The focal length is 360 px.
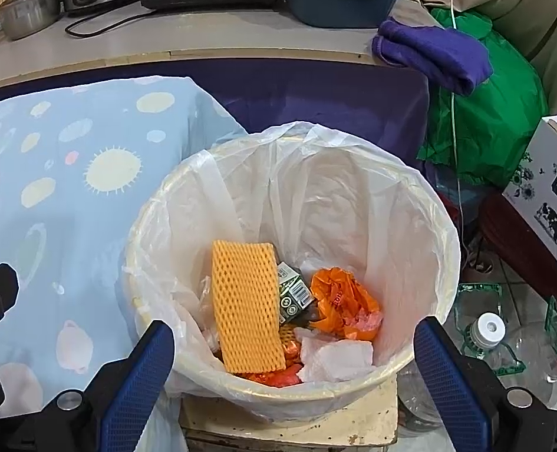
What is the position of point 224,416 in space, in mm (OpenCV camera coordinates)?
(-68, 235, 404)

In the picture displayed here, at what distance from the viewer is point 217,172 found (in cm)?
33.5

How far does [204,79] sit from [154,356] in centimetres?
59.2

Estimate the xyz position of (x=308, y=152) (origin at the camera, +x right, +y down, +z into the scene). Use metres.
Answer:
(0.028, -0.069, 0.336)

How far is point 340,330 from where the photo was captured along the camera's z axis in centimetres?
38.2

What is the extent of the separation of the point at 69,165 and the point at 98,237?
0.396 ft

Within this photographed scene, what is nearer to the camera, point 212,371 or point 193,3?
point 212,371

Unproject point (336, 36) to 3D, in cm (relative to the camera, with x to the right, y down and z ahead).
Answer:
(9.0, -30.4, 52.5)

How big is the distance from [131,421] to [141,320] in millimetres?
151

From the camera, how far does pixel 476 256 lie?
38.43 inches

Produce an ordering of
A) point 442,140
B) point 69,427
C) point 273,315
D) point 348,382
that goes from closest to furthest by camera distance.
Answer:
point 69,427 → point 348,382 → point 273,315 → point 442,140

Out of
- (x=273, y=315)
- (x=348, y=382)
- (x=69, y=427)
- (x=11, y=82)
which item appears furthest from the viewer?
(x=11, y=82)

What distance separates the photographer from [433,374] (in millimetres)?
94

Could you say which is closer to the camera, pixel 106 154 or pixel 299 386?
pixel 299 386

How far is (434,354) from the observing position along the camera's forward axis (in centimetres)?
9.5

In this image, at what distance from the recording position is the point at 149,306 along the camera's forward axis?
0.227 m

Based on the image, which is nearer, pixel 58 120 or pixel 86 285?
pixel 86 285

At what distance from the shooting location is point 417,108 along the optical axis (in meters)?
0.638

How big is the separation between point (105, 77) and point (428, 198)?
1.667 feet

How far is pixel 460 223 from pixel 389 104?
0.380m

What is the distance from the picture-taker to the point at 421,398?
2.214 feet

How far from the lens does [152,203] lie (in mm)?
288

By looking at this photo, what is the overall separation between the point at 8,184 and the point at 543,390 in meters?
0.981
